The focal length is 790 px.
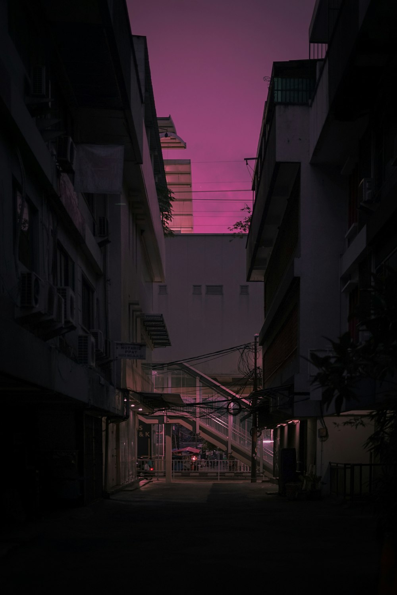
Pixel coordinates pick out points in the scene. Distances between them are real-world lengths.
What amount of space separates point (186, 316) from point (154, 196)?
21.7 meters

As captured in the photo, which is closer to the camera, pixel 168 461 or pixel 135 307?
pixel 135 307

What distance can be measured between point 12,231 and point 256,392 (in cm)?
1561

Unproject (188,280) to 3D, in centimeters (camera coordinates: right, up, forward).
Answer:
(-66, 116, 5312)

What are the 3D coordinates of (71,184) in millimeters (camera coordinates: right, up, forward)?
(-2740, 2441, 16969)

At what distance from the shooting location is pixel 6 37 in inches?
451

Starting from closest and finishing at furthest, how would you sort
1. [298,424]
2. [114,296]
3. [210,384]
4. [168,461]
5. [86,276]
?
[86,276]
[114,296]
[298,424]
[168,461]
[210,384]

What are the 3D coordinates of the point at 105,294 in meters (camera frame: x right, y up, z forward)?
(-2.78, 0.10, 23.62)

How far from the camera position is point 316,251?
20.7 meters

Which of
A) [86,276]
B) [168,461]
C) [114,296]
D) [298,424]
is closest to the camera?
[86,276]

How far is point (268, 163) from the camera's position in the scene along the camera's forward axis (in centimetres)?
2391

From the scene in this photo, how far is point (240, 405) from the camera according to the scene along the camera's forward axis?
96.0 ft

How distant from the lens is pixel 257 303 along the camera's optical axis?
5288 cm

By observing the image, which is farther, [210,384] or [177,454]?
[177,454]

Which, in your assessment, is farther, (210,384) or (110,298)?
(210,384)

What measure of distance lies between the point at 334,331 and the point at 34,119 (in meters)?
10.5

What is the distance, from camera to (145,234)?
33844 millimetres

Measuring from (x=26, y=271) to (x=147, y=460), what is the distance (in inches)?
1194

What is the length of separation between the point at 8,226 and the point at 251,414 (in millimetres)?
22850

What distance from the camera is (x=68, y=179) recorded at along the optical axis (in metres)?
16.8

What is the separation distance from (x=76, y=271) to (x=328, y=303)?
671 cm

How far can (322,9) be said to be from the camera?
20.6 metres

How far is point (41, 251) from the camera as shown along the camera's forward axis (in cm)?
1431
